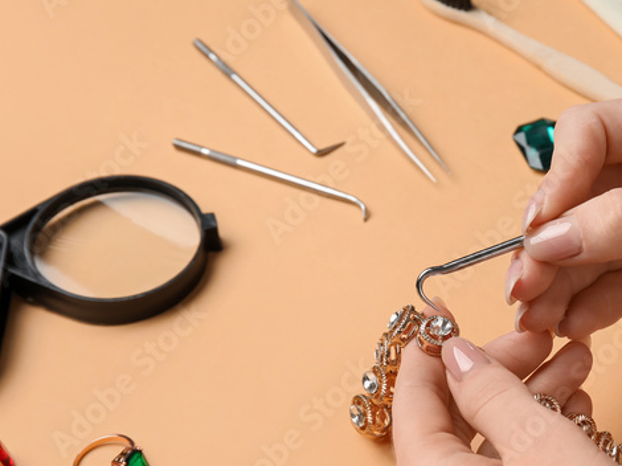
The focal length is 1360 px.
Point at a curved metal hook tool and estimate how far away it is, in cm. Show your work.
Position in the image: (273, 174)
Endpoints: (172, 140), (368, 207)
Apparent size = sqrt((368 - 172)**2 + (207 - 140)**2) = 207 px
True size ~ 6.7 cm
Distance from the camera = focal length * true size / apparent size = 1360 * 6.7 / 207 = 44.0 cm
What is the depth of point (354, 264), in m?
0.42
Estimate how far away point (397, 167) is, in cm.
43.9
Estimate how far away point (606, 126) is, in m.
0.37
